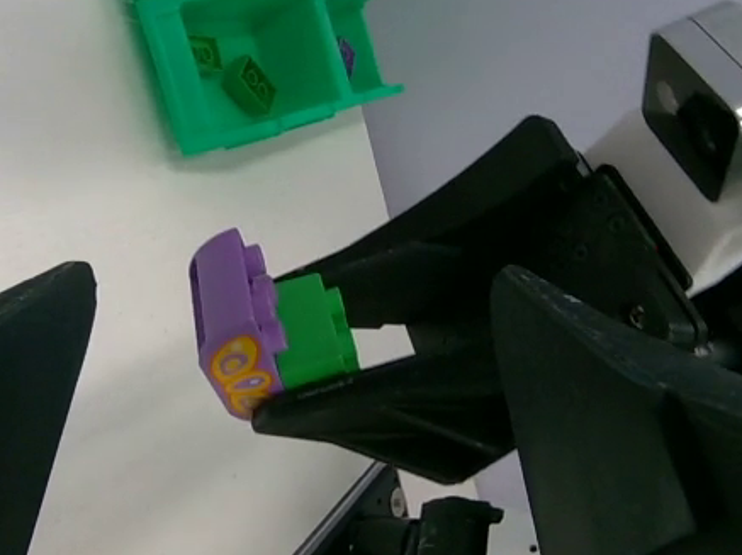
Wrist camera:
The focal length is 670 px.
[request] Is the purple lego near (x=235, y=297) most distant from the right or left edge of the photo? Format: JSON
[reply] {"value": "right"}
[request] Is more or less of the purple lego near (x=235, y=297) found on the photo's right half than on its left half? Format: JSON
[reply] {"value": "less"}
